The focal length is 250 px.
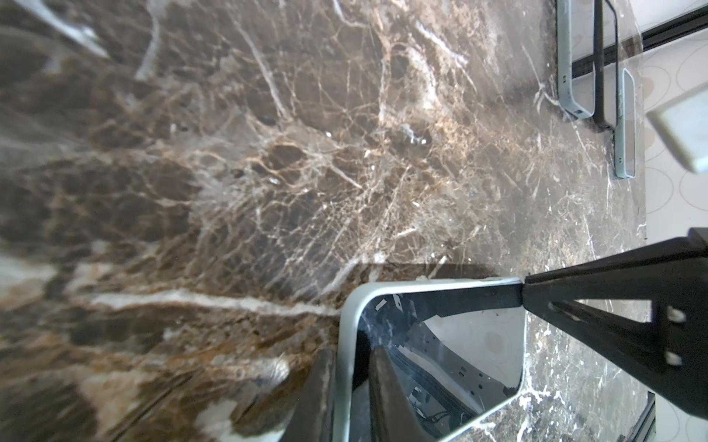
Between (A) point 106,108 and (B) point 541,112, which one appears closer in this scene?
(A) point 106,108

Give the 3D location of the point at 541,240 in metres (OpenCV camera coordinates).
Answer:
(0.166, 0.016, 0.216)

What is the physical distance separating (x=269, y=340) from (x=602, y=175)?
0.45 metres

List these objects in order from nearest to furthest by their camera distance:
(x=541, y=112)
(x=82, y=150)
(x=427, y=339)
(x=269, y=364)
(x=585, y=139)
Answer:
(x=82, y=150) → (x=269, y=364) → (x=427, y=339) → (x=541, y=112) → (x=585, y=139)

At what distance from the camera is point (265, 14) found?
0.09m

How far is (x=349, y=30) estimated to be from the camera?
0.356 ft

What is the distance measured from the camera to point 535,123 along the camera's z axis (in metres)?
0.21

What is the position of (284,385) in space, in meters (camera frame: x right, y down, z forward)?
(-0.024, 0.056, 0.089)

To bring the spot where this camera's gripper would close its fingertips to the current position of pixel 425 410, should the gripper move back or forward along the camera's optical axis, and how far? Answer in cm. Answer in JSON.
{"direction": "forward", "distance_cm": 2.4}

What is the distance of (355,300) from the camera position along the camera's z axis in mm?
98

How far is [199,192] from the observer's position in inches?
3.00

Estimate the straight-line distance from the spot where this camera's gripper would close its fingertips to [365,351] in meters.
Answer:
0.008

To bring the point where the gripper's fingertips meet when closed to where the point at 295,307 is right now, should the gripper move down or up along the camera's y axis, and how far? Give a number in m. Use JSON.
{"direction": "up", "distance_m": 0.021}

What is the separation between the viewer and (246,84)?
0.277ft

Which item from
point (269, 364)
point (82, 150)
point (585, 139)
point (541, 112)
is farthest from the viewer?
point (585, 139)

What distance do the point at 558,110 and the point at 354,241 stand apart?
27.3 cm

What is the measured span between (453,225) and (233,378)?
127 mm

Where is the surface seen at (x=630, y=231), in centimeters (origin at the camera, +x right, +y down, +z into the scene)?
(47.2, 1.7, 41.8)

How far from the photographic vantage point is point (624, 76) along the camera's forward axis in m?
0.36

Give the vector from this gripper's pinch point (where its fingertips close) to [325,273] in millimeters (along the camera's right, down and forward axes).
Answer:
(-9, -31, 6)

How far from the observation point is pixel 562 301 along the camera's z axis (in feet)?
0.48

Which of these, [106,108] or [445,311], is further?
[445,311]

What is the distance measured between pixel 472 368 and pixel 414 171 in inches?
4.34

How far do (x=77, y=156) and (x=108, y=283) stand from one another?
3.1 centimetres

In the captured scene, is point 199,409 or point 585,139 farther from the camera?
point 585,139

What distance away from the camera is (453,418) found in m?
0.13

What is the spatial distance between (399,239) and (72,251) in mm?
111
